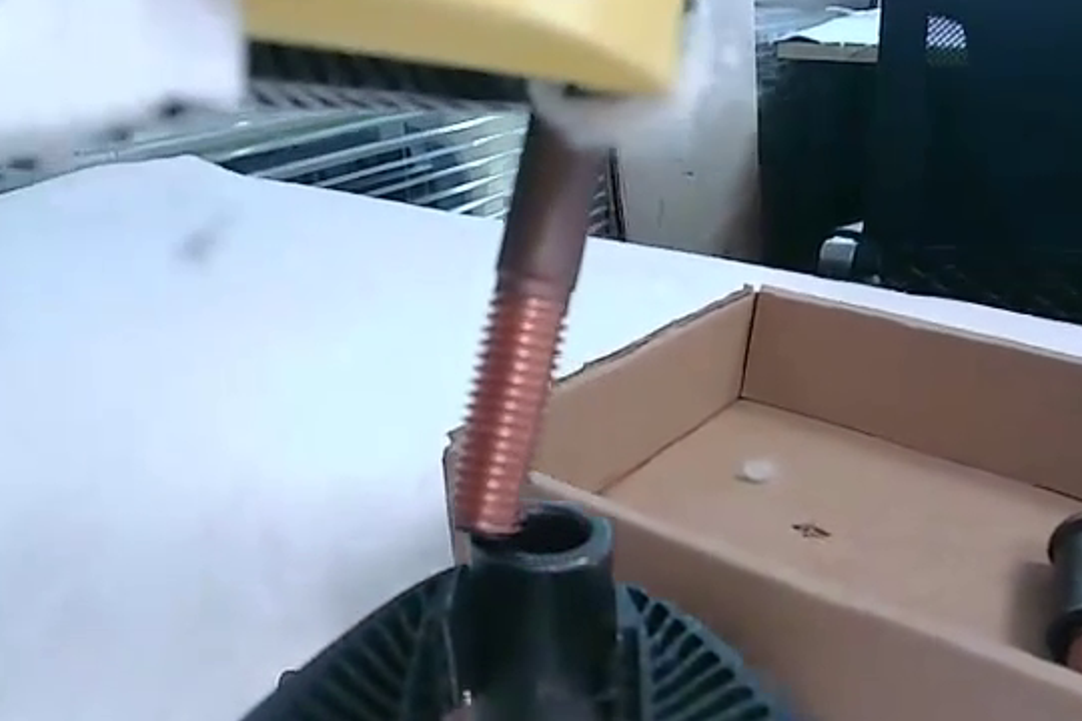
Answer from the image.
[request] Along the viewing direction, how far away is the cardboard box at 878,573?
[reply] Approx. 237mm.
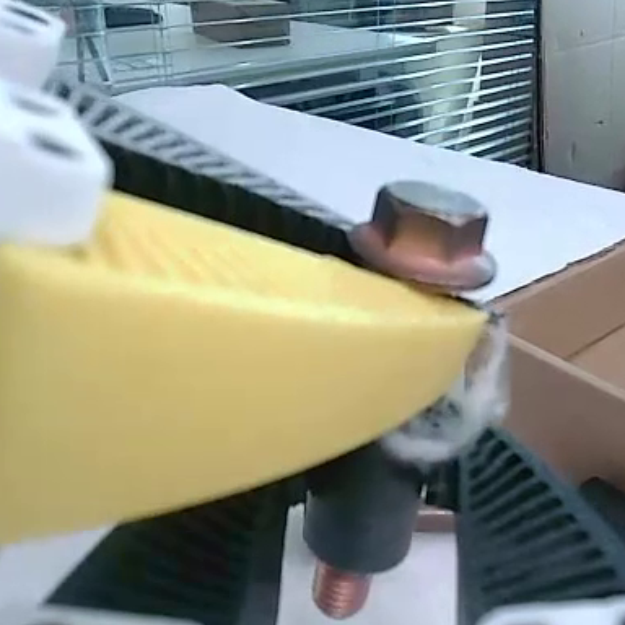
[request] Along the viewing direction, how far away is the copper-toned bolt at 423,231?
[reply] Approx. 98mm.
